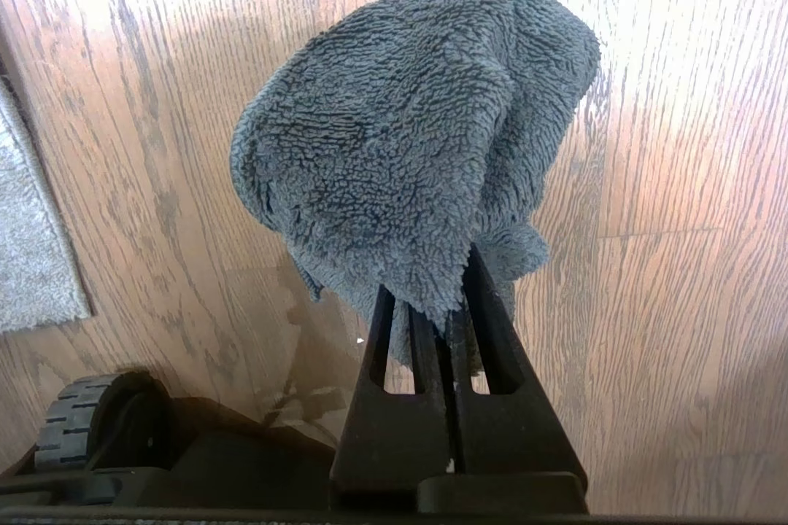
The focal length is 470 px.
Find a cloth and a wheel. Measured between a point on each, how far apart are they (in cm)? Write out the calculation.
Cloth: pixel (1, 272), depth ≈ 45.9 cm
Wheel: pixel (104, 431), depth ≈ 44.7 cm
Difference across the image ≈ 19.0 cm
Depth difference = 45.9 - 44.7 = 1.2 cm
Distance = sqrt(difference across the image^2 + depth difference^2) = sqrt(19.0^2 + 1.2^2) = 19.0 cm
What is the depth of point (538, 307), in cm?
49.2
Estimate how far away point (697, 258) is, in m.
0.476
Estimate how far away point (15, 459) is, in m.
0.588
